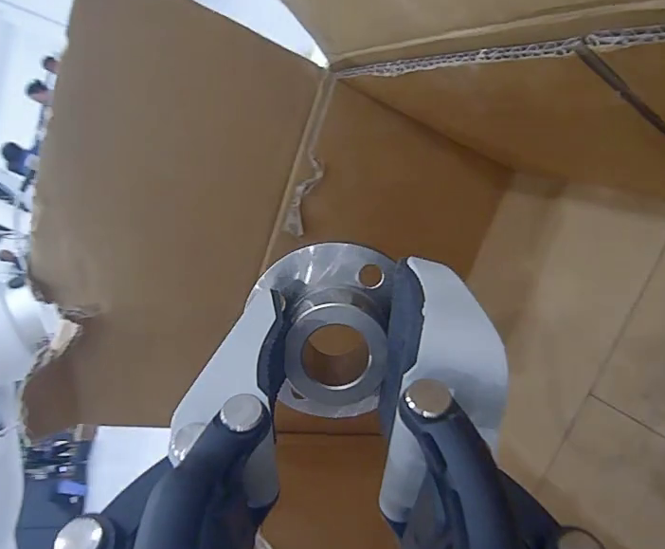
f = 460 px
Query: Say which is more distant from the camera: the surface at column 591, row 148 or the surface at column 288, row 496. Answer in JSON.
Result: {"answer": "surface at column 288, row 496"}
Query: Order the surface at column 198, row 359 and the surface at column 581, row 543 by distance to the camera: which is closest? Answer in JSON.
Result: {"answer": "surface at column 581, row 543"}
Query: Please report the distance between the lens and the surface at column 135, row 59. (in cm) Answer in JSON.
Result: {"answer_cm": 20.9}
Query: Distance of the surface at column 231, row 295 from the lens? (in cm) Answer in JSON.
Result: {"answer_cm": 25.8}
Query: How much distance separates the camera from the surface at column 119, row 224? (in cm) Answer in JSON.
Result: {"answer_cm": 22.4}
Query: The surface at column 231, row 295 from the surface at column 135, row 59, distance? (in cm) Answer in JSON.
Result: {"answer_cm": 12.3}
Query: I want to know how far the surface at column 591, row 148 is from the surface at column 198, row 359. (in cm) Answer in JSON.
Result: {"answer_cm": 22.3}
